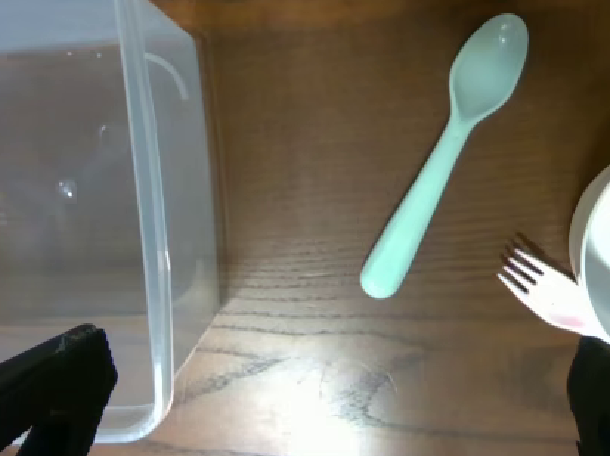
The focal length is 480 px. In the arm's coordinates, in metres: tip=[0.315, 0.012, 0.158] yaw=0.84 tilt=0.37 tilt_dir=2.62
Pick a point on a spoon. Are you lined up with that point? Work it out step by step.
Spoon: pixel (491, 58)
Where the gripper would land: (360, 237)
Offset right in the image ≈ 0.065 m
Offset up in the image ≈ 0.095 m
Image right, in the arm's axes = (cos(yaw), sin(yaw)) = (cos(0.84), sin(0.84)) = (0.667, 0.745)
Image up, in the arm's axes = (-sin(yaw), cos(yaw)) = (-0.745, 0.667)
Move = offset right × image right + offset up × image up = 0.065 × (0.667, 0.745) + 0.095 × (-0.745, 0.667) = (-0.027, 0.112) m
Target = tip + move = (0.315, 0.012) + (-0.027, 0.112) = (0.288, 0.124) m
Length of the move = √((-0.027)² + 0.112²) = 0.115 m
Lined up (within 0.02 m)? 0.115 ≥ 0.02, so no
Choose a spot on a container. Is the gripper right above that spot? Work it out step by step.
Container: pixel (40, 233)
Where the gripper would land: (360, 237)
Offset right in the image ≈ -0.189 m
Offset up in the image ≈ -0.002 m
Image right, in the arm's axes = (cos(yaw), sin(yaw)) = (cos(0.84), sin(0.84)) = (0.667, 0.745)
Image up, in the arm's axes = (-sin(yaw), cos(yaw)) = (-0.745, 0.667)
Move = offset right × image right + offset up × image up = -0.189 × (0.667, 0.745) + (-0.002) × (-0.745, 0.667) = (-0.125, -0.142) m
Target = tip + move = (0.315, 0.012) + (-0.125, -0.142) = (0.190, -0.130) m
Length of the move = √((-0.125)² + (-0.142)²) = 0.189 m
Lined up (within 0.02 m)? 0.189 ≥ 0.02, so no
